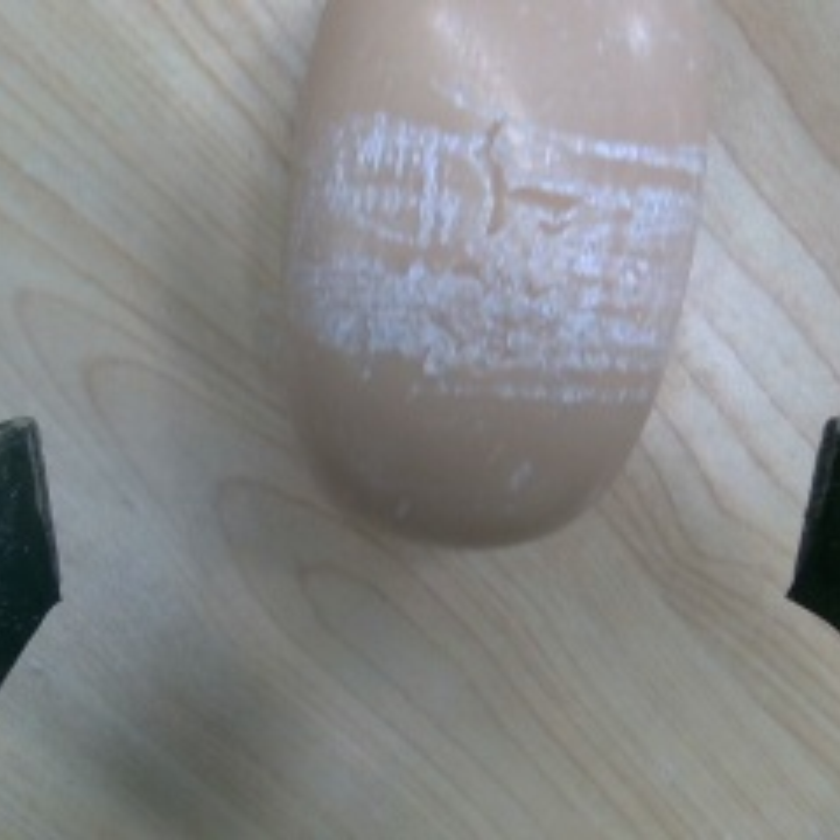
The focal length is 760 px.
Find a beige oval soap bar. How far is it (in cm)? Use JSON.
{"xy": [502, 131], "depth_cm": 9.4}
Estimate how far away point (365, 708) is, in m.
0.146
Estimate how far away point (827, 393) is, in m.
0.134
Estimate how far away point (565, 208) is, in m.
0.097
